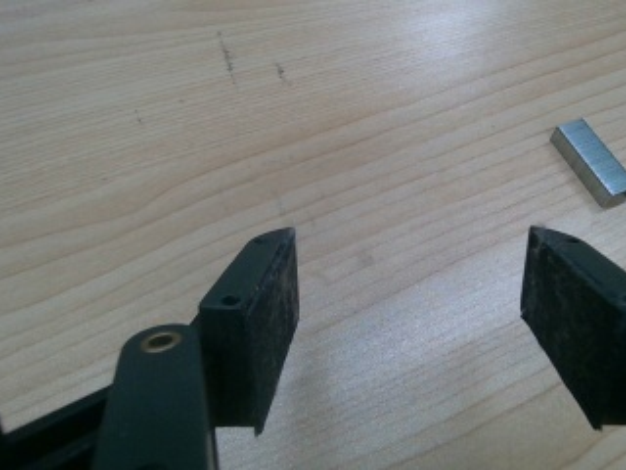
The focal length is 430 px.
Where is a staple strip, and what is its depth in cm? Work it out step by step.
Location: (595, 163)
Edges: (563, 124), (623, 201)
Apparent size = sqrt((623 - 563)^2 + (201 - 124)^2) = 98 px
Physical size: about 3.8 cm
Distance from the camera = focal length * physical size / apparent size = 430 * 3.8 / 98 = 16.7 cm
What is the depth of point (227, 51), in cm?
19.7
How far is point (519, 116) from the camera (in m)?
0.180
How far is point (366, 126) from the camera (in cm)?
17.6
